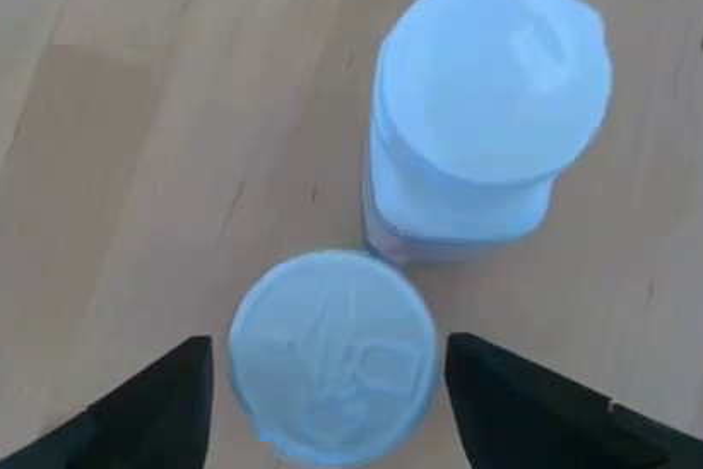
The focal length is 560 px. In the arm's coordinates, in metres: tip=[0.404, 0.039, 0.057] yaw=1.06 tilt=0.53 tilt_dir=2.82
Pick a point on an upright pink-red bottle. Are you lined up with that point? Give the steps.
Upright pink-red bottle: pixel (334, 356)
Spot straight below the gripper: (338, 364)
Offset right in the picture: about -0.001 m
Offset up in the picture: about 0.002 m
Picture right, in the arm's axes = (cos(yaw), sin(yaw)) = (cos(1.06), sin(1.06)) = (0.489, 0.872)
Picture up, in the arm's axes = (-sin(yaw), cos(yaw)) = (-0.872, 0.489)
Move = offset right * picture right + offset up * picture up = -0.001 * (0.489, 0.872) + 0.002 * (-0.872, 0.489) = (-0.002, 0.000) m
Target = tip + move = (0.404, 0.039) + (-0.002, 0.000) = (0.402, 0.039) m
Length of the move = sqrt((-0.002)^2 + 0.000^2) = 0.002 m
Lined up (within 0.02 m)? 0.002 < 0.02, so yes
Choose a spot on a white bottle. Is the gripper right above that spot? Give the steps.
White bottle: pixel (479, 106)
Spot straight below the gripper: (338, 364)
Offset right in the picture: about 0.024 m
Offset up in the picture: about 0.042 m
Picture right, in the arm's axes = (cos(yaw), sin(yaw)) = (cos(1.06), sin(1.06)) = (0.489, 0.872)
Picture up, in the arm's axes = (-sin(yaw), cos(yaw)) = (-0.872, 0.489)
Move = offset right * picture right + offset up * picture up = 0.024 * (0.489, 0.872) + 0.042 * (-0.872, 0.489) = (-0.025, 0.041) m
Target = tip + move = (0.404, 0.039) + (-0.025, 0.041) = (0.379, 0.080) m
Length of the move = sqrt((-0.025)^2 + 0.041^2) = 0.048 m
Lined up (within 0.02 m)? 0.048 >= 0.02, so no
